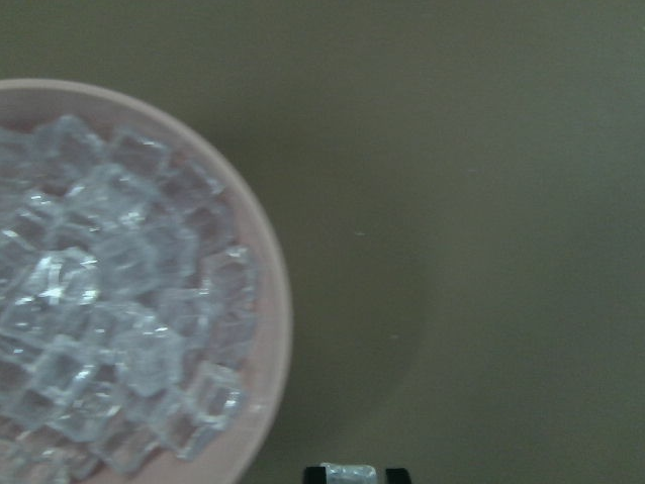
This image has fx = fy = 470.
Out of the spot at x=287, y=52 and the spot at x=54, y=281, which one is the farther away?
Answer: the spot at x=287, y=52
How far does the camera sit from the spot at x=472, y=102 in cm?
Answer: around 29.1 cm
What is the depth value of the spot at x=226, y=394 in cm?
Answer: around 22.1 cm
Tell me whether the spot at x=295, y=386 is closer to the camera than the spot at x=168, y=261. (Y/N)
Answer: N
